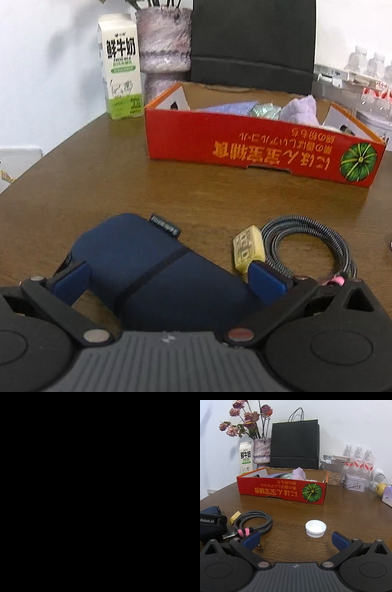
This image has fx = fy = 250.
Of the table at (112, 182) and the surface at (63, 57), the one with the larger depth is the surface at (63, 57).
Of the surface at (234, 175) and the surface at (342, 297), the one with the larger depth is the surface at (234, 175).
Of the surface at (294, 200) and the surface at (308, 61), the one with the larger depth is the surface at (308, 61).
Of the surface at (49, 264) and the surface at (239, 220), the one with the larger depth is the surface at (239, 220).
